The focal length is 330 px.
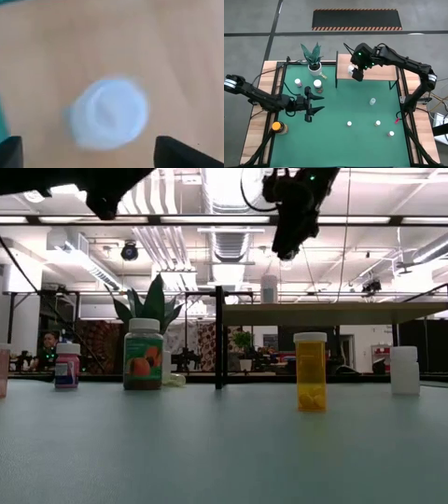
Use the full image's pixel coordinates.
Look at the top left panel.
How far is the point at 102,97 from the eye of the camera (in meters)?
0.155

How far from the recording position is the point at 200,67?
23.1cm

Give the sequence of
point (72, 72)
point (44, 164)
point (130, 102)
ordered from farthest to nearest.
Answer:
point (72, 72) → point (44, 164) → point (130, 102)

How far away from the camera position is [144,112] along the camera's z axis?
0.518ft

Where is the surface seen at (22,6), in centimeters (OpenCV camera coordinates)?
(-6.0, -5.2, 21.9)

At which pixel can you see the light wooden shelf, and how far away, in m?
[179,51], 0.231 m

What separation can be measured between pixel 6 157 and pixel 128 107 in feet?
0.266

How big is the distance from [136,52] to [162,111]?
1.69 inches

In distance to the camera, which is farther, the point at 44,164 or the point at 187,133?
the point at 187,133

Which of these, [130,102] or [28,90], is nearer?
[130,102]

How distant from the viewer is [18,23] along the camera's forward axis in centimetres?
21.5

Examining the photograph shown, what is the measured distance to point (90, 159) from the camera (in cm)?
19.9

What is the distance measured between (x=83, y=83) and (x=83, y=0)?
0.059 m

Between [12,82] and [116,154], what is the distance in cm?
7.9

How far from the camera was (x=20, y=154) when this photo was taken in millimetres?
94

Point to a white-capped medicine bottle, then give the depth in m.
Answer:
(107, 113), 0.154 m

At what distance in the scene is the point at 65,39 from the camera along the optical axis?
22.0 cm

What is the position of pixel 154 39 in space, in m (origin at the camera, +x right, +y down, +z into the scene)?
(0.028, -0.029, 0.230)

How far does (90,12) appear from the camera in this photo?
227mm
